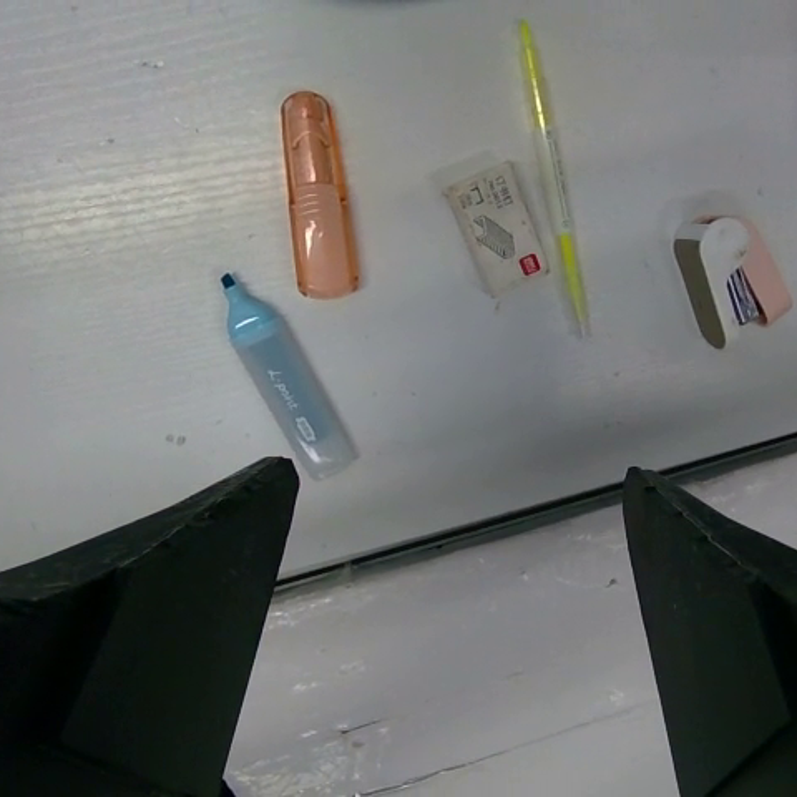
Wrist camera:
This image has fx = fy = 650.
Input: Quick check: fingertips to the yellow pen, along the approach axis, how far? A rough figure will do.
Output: 192 millimetres
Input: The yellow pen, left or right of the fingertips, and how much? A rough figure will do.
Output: 38 millimetres to the right
